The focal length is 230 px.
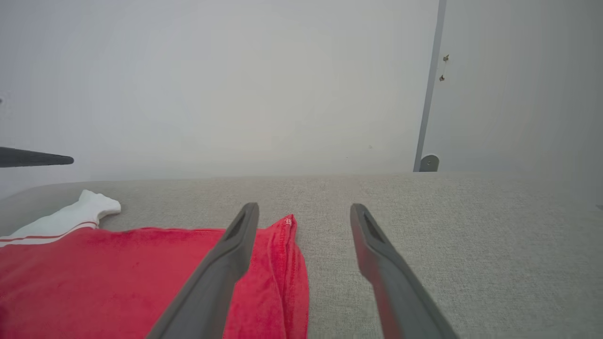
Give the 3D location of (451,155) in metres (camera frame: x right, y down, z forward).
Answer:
(0.357, -0.077, 0.549)

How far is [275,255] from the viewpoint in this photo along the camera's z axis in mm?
217

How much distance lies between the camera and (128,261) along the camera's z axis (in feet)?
0.806

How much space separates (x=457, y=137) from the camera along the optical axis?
1.724 feet

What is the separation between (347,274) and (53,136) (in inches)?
33.05

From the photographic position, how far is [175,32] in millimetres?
448

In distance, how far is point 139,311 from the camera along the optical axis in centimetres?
19.5

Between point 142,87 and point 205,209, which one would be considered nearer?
point 205,209

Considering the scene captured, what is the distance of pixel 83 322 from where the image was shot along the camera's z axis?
0.192m

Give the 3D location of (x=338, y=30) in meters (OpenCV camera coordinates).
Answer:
(0.069, -0.293, 0.428)

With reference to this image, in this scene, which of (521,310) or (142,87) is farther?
(142,87)

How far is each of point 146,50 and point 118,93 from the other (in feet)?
0.445

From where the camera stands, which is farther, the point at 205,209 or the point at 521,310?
the point at 205,209

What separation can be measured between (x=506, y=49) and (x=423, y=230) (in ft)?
1.490

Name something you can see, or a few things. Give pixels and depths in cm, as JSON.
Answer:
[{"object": "small round fitting", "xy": [428, 163], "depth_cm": 56.8}, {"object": "vertical strip", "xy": [428, 94], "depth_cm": 47.9}]

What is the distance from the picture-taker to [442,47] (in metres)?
0.439

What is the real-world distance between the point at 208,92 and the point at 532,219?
0.577 metres

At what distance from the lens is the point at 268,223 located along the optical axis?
0.276m
